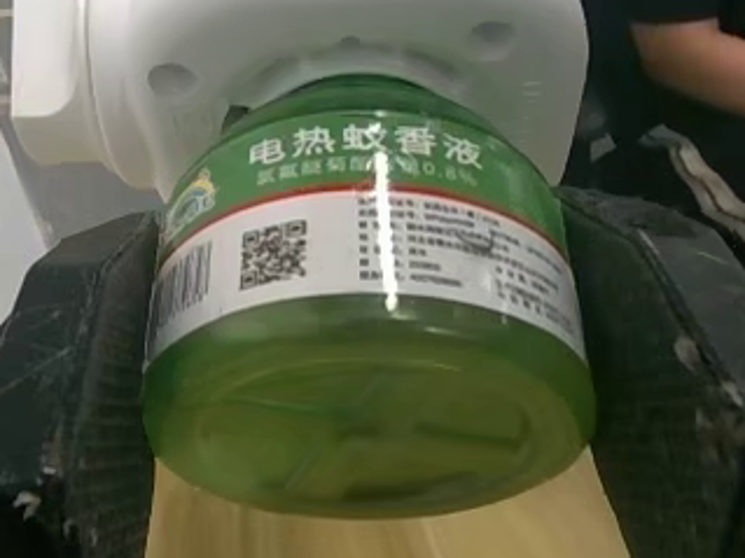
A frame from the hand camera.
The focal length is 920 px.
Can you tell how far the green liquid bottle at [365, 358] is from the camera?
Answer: 0.073 metres
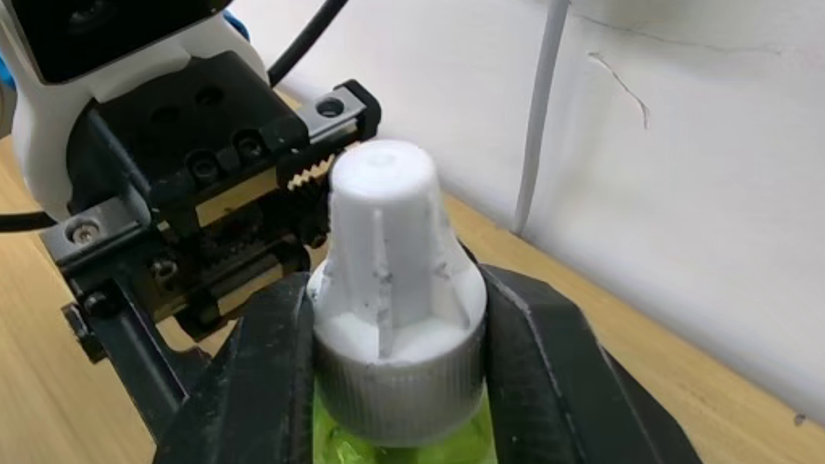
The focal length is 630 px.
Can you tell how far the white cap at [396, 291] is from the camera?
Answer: 0.082 metres
